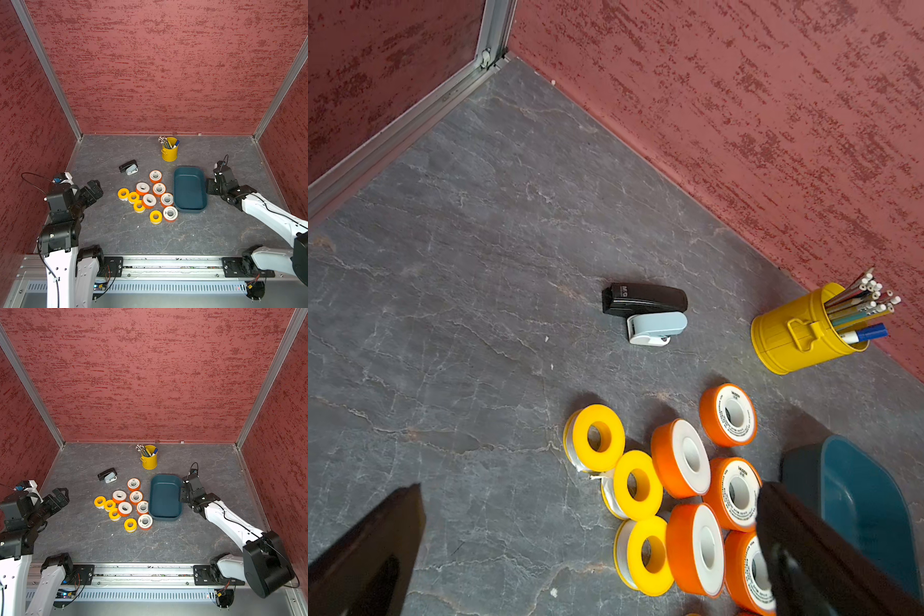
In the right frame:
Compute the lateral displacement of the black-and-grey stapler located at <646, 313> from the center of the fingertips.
Right by 2.9 inches
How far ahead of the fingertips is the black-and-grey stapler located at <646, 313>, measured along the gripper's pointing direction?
Approximately 12.3 inches
